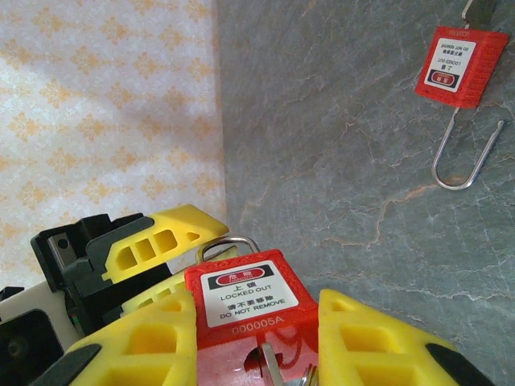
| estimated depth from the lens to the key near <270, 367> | 0.081 meters. |
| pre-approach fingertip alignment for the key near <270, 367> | 0.002 meters right, 0.004 meters down. |
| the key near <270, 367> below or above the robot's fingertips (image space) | Below. |
